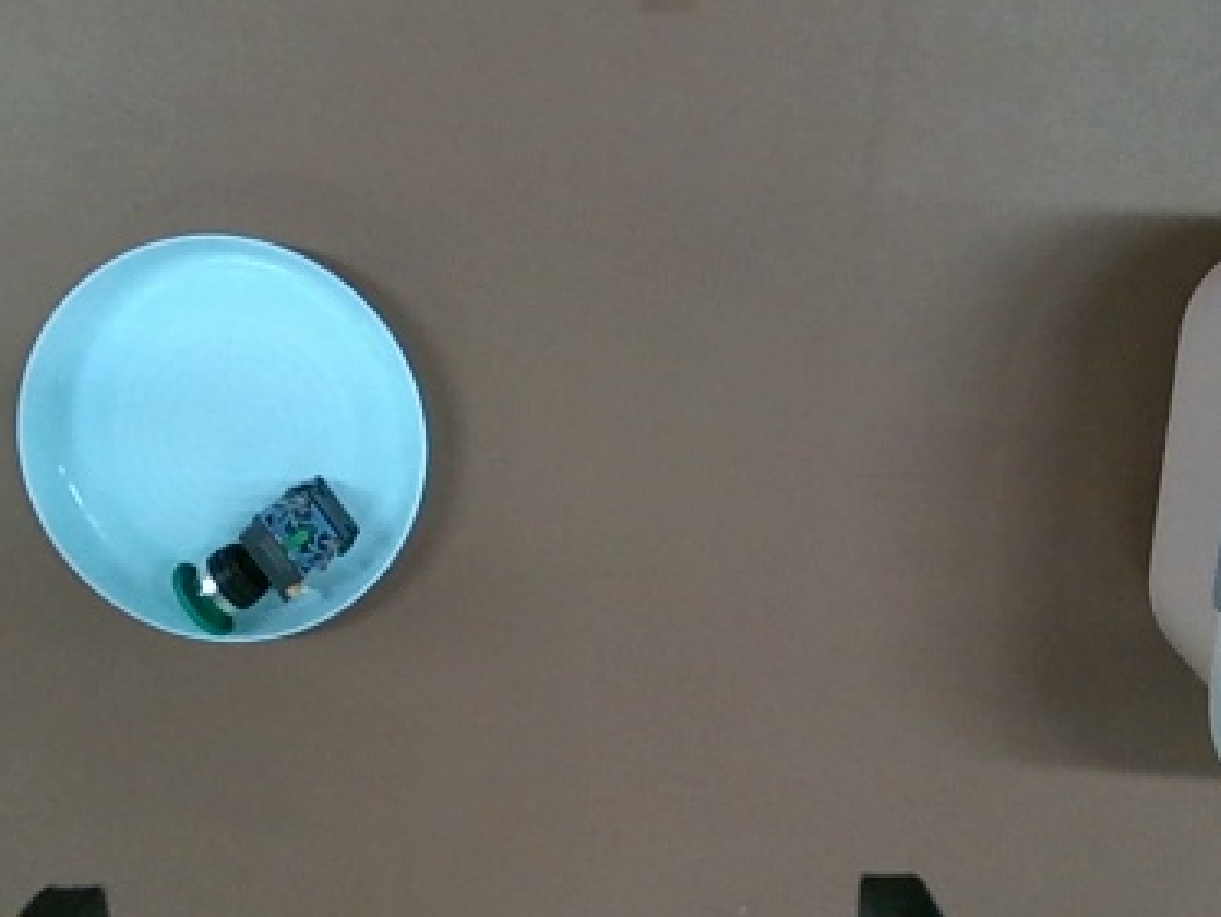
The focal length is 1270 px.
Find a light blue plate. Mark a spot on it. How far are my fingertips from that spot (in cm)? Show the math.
Where the fingertips would meet: at (494, 906), depth: about 16.4 cm
Light blue plate: at (211, 371), depth: about 57.2 cm
Ahead = object depth - fingertip depth = 57.2 - 16.4 = 40.8 cm
Right of the fingertips: about -15.3 cm
Down from the fingertips: about -8.7 cm
Distance = sqrt(ahead^2 + right^2 + down^2) = sqrt(40.8^2 + (-15.3)^2 + (-8.7)^2) = 44.4 cm
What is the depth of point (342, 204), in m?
0.56
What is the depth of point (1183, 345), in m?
0.54
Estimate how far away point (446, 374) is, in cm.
57.1
